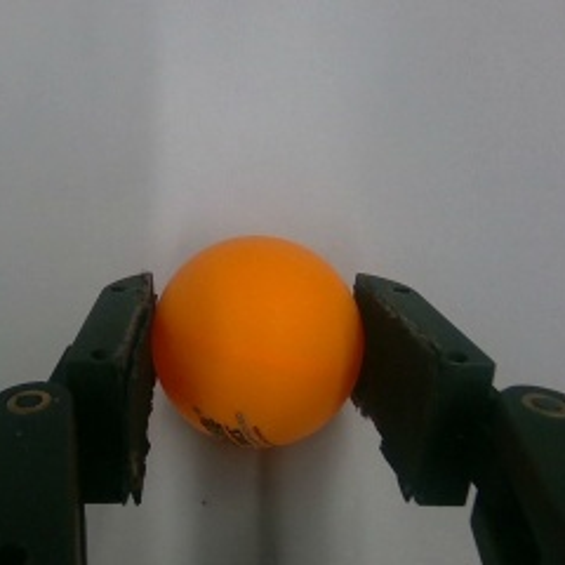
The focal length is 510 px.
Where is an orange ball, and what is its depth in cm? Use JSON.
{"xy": [257, 342], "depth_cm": 7.4}
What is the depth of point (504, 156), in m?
0.127
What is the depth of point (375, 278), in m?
0.095
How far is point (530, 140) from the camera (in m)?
0.127
